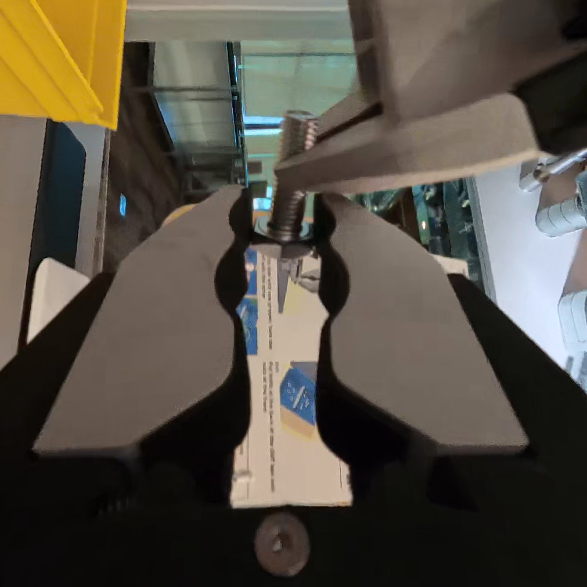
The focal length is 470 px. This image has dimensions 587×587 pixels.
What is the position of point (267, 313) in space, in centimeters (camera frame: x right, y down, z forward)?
(-2.8, 1.8, 52.9)

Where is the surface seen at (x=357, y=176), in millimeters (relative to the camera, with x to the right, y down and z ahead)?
(14, -26, 99)

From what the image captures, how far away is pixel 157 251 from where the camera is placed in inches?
4.00

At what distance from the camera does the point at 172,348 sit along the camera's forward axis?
0.265 ft

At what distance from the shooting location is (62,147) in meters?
0.532

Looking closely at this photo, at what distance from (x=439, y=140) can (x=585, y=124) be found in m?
0.024

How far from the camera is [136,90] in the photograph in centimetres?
342.7

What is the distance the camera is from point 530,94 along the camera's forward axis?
7.8 centimetres

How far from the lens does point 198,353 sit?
80 mm

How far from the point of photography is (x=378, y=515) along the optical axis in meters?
0.058

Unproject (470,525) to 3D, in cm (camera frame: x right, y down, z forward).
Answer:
(2.0, 2.5, 5.7)

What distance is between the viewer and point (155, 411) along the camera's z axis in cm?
7.2

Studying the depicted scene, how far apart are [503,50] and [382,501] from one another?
0.077m

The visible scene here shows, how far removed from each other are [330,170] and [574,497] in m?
0.070

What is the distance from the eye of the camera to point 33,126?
1.500 feet
